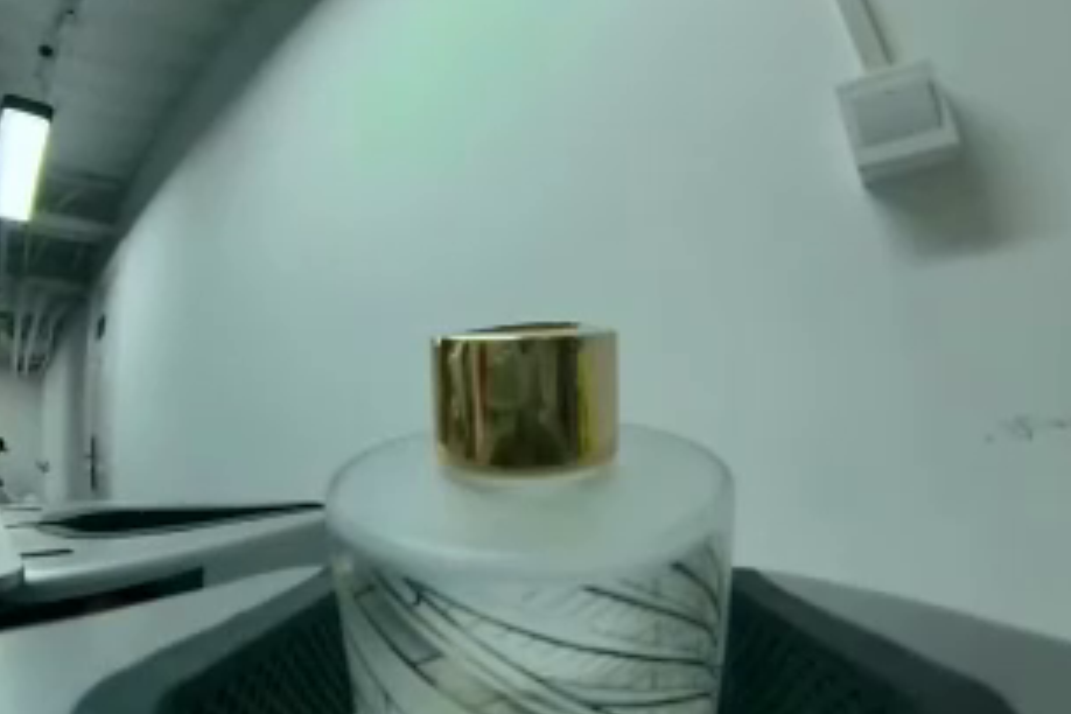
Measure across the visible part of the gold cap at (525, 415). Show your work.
Real size ≈ 2.3 cm
Opposite edges: (525, 323), (525, 477)
Size in the image = 477 - 323 = 154 px
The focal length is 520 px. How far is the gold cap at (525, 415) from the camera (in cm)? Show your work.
Depth = focal length · real size / size in the image = 520 · 2.3 / 154 = 7.8 cm
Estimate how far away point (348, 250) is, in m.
0.905
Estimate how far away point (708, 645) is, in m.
0.072
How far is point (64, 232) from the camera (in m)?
2.470
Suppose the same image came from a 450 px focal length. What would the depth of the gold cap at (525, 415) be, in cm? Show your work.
Depth = focal length · real size / size in the image = 450 · 2.3 / 154 = 6.7 cm
